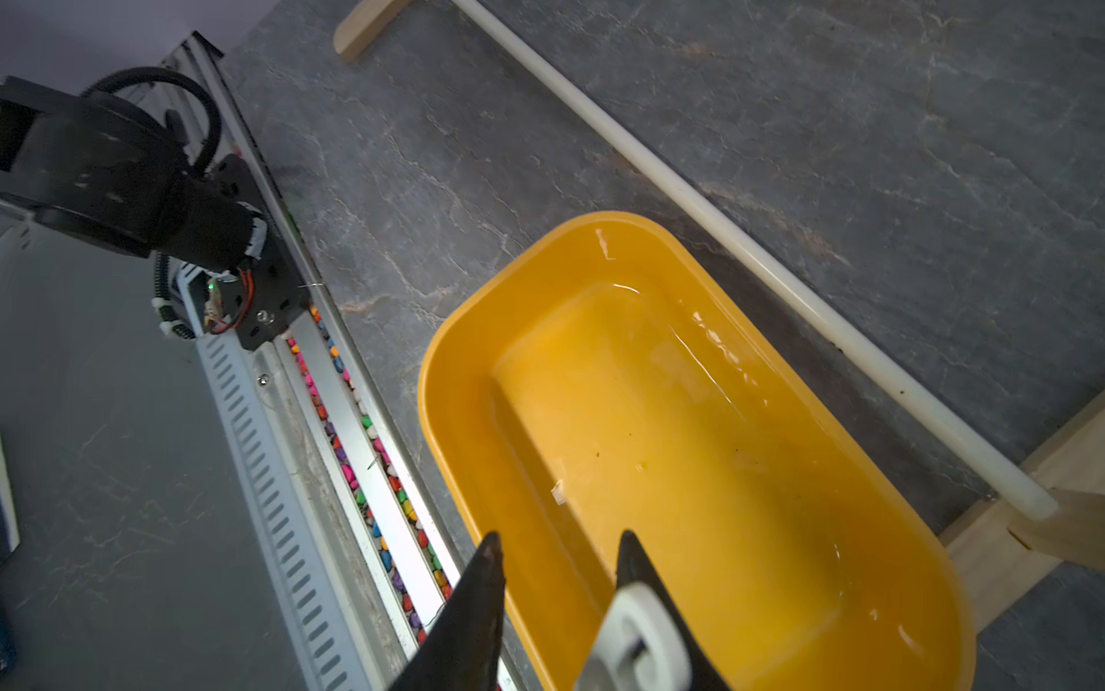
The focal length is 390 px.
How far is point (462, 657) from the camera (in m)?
0.060
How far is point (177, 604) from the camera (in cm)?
30.4
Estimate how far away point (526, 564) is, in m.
0.219
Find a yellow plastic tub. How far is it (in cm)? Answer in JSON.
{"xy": [616, 409], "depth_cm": 24.9}
